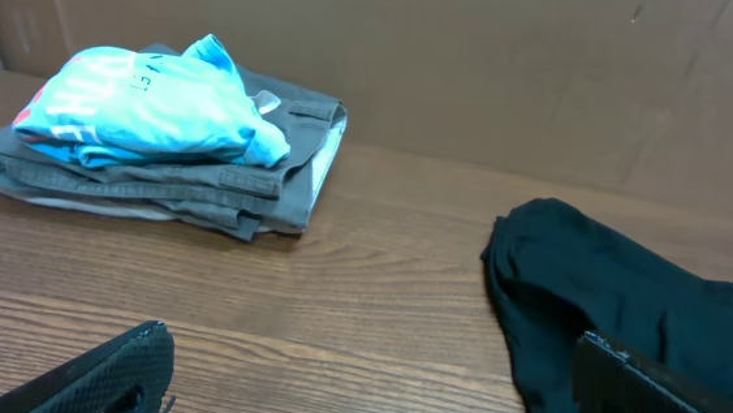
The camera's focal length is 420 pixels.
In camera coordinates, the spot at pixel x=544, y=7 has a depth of 49.7 centimeters.
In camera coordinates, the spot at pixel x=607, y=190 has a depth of 63.2 centimeters.
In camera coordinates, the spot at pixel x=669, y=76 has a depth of 53.2 centimeters.
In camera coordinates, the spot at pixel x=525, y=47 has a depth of 52.5 centimeters.
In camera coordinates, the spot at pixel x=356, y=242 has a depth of 41.2 centimeters.
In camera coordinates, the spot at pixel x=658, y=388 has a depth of 6.8 centimeters.
